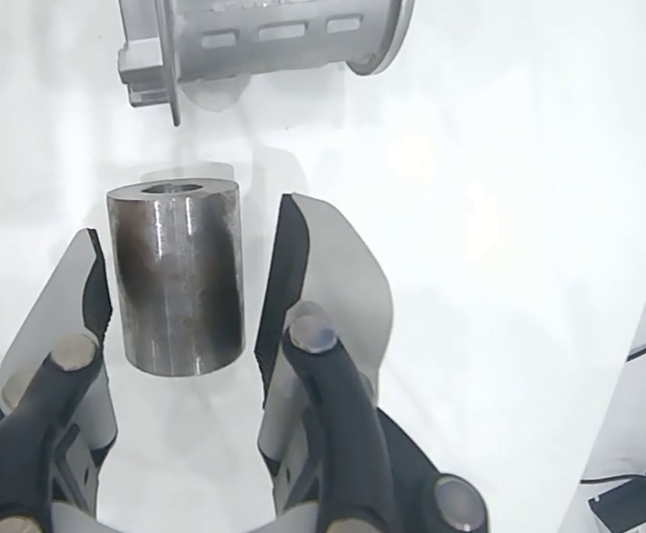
In three-dimensional space, how far apart are pixel [276, 452] and pixel [518, 136]?
About 123mm apart.
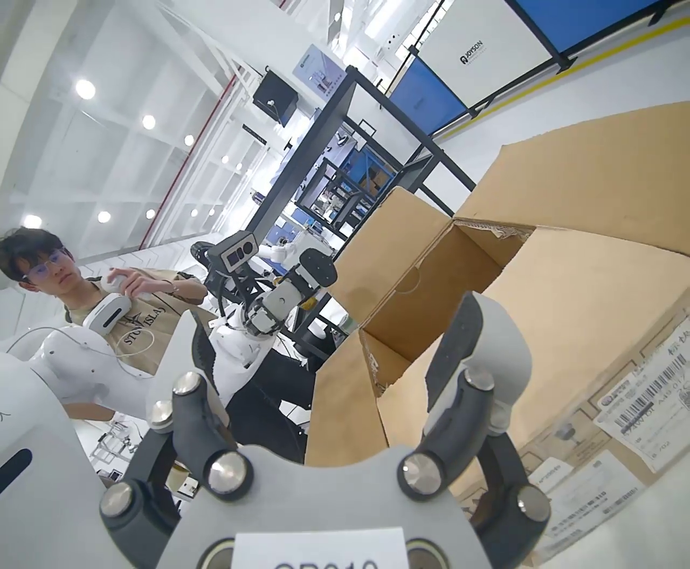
In three-dimensional space, how far apart are pixel [406, 344] and pixel [186, 438]?
About 423mm apart.
